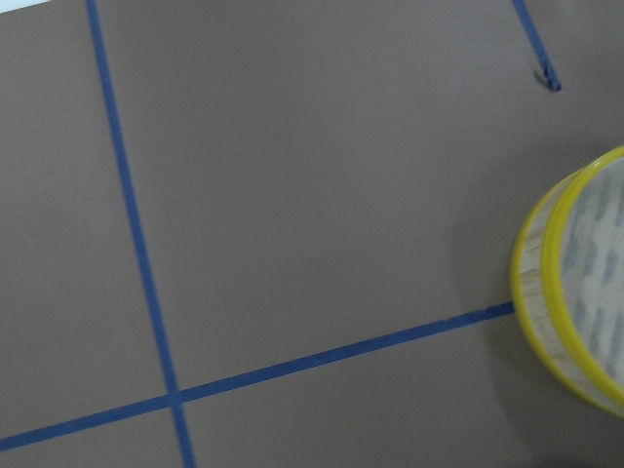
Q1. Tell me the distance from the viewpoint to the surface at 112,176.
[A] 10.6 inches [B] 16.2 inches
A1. [B]

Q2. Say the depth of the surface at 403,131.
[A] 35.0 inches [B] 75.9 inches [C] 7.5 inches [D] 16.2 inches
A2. [D]

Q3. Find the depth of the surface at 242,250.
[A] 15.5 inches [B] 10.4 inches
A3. [A]

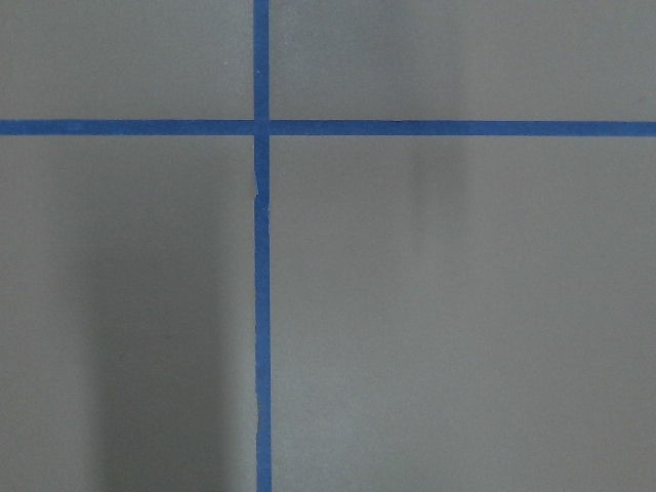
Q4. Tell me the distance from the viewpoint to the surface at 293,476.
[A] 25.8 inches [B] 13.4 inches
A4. [B]

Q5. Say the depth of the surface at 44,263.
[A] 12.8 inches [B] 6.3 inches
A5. [A]

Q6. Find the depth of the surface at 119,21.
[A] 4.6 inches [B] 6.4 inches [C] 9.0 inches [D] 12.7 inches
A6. [D]

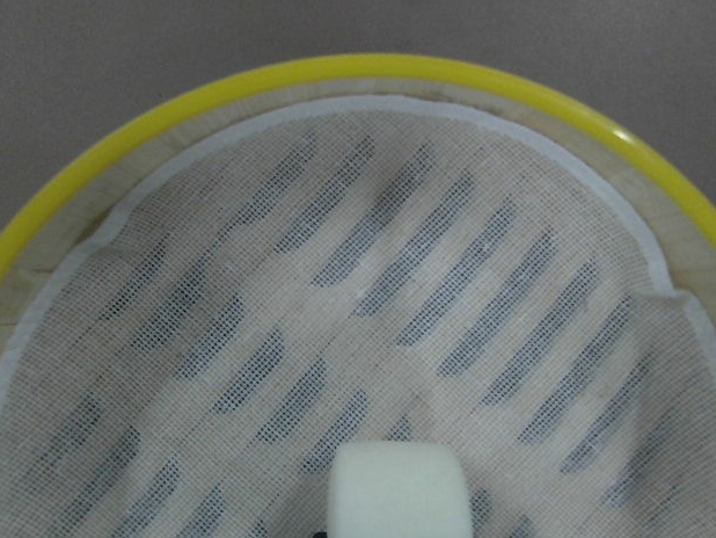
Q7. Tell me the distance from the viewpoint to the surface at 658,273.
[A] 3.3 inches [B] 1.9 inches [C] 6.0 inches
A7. [C]

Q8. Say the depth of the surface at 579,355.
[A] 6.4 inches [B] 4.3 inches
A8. [A]

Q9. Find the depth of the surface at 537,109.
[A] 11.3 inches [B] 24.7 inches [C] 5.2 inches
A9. [C]

